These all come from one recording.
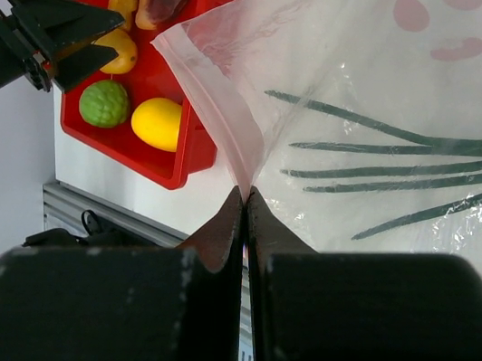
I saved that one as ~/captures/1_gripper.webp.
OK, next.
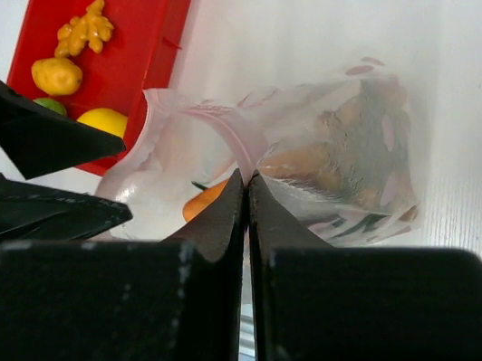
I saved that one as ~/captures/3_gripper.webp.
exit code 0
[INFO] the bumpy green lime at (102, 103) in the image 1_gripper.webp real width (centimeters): 7
